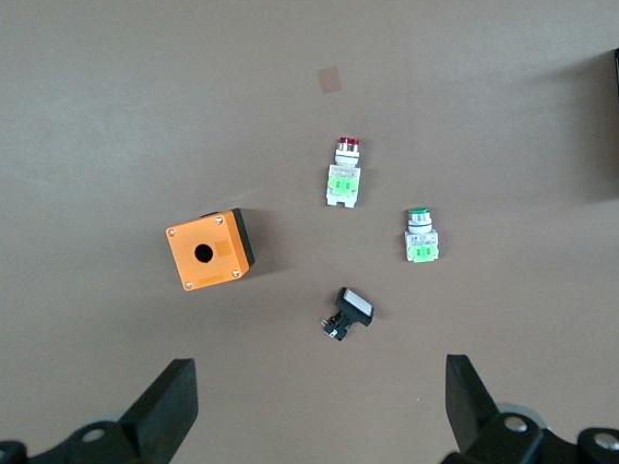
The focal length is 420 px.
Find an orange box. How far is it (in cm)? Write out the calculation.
Location: (212, 251)
Endpoints: (175, 260), (248, 239)
Size in pixels = sqrt((248 - 175)^2 + (260 - 239)^2) = 76 px
Real size: about 8.8 cm
Depth = focal length * real size / size in pixels = 420 * 8.8 / 76 = 48.6 cm
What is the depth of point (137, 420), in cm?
11.3
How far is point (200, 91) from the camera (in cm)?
52.0
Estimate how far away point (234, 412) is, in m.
0.578
